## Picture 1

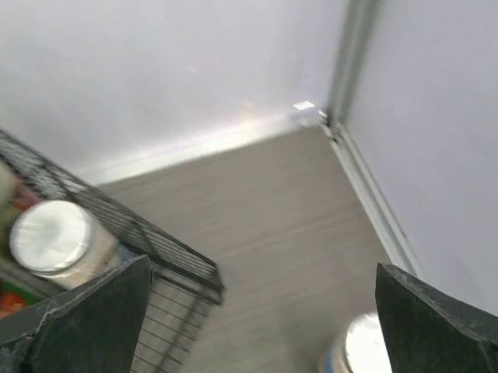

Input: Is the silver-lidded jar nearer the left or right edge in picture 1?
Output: Left
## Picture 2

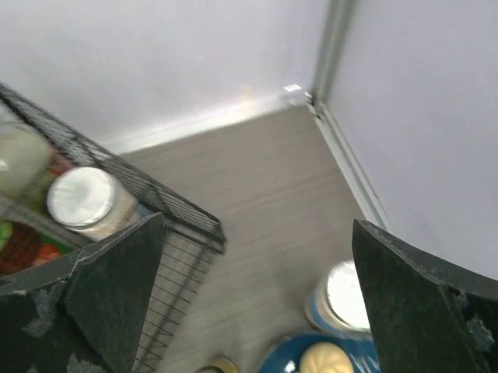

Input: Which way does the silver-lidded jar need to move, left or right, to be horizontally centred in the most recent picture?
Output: Right
